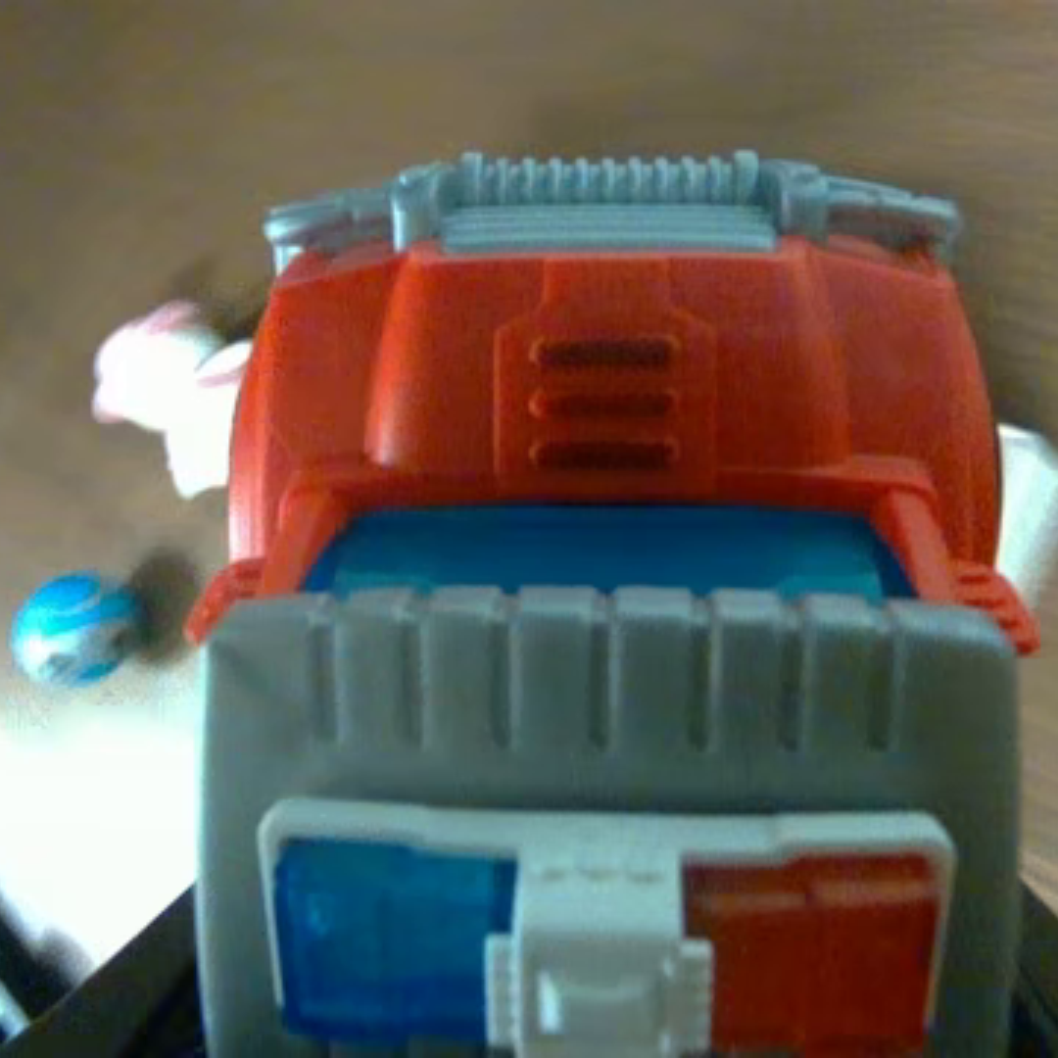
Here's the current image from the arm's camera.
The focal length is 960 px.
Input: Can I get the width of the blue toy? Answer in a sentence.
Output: The real-world width of the blue toy is close to 6.4 cm.
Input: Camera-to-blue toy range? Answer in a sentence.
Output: Looking through the camera, the blue toy is about 48.9 cm away.
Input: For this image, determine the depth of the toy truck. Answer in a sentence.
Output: The toy truck lies at roughly 5.9 cm from the camera.
